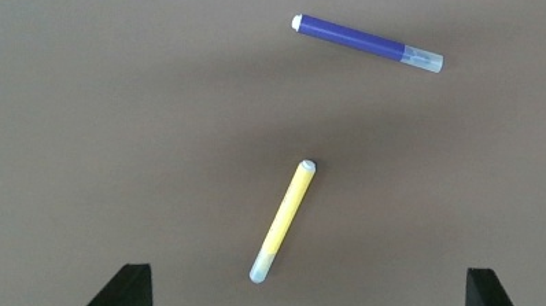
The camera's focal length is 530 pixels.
Compared with the jaws, is the dark purple pen at pixel 368,44 on the left or the right? right
Where's the yellow pen at pixel 283,221 relative to the claw, left or right? left
Distance the end effector must still advance to come level with the dark purple pen at pixel 368,44? In centimeters, please. Round it. Just the number. 30
Say whether I should move up or down, in my camera's view, to point at the dark purple pen at pixel 368,44. up
